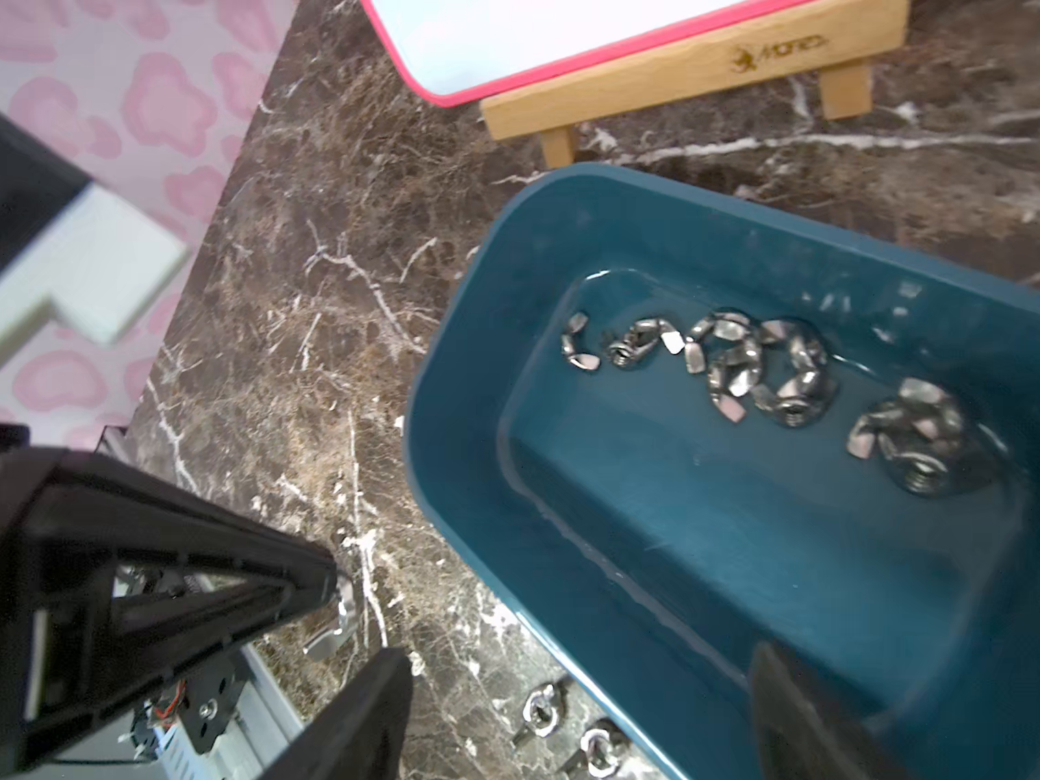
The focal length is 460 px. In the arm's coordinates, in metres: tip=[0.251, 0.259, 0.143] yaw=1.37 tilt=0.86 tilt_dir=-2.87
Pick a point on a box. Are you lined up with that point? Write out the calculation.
Box: pixel (739, 542)
Going straight down, the gripper lands at: (708, 610)
Gap right in the picture ≈ 0.015 m
Gap up in the picture ≈ 0.028 m
Picture right, in the arm's axes = (cos(yaw), sin(yaw)) = (cos(1.37), sin(1.37)) = (0.199, 0.980)
Picture up, in the arm's axes = (-sin(yaw), cos(yaw)) = (-0.980, 0.199)
Move = gap right * picture right + gap up * picture up = 0.015 * (0.199, 0.980) + 0.028 * (-0.980, 0.199) = (-0.024, 0.020) m
New position = tip + move = (0.251, 0.259) + (-0.024, 0.020) = (0.227, 0.279) m
Distance to move = sqrt((-0.024)^2 + 0.020^2) = 0.031 m
Lined up (within 0.02 m)? 0.031 >= 0.02, so no
